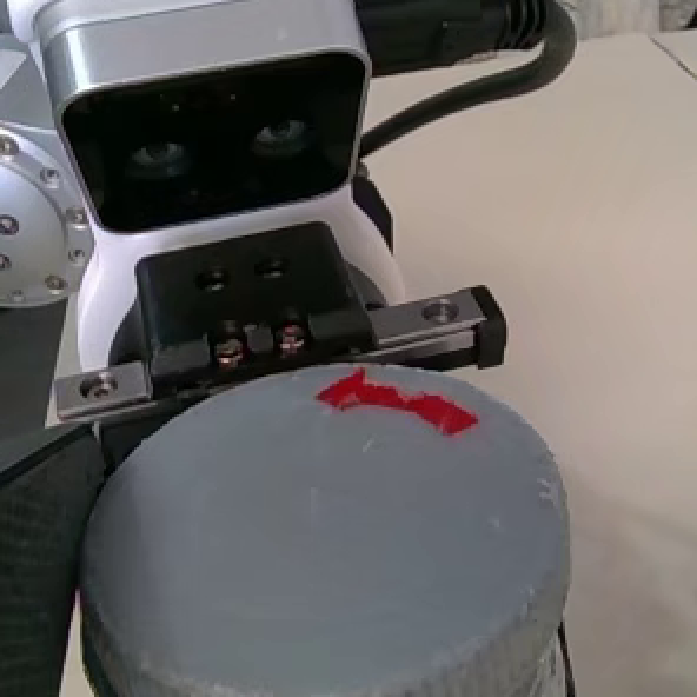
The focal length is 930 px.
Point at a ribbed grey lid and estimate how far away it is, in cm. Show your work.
Pixel: (323, 582)
Edge pixels: (83, 567), (568, 567)
Span in pixels = 568 - 83 = 485 px
True span ~ 4.6 cm
Depth = focal length * true span / span in pixels = 930 * 4.6 / 485 = 8.8 cm
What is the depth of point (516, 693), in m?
0.08
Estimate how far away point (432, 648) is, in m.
0.07
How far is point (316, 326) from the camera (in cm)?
14.5
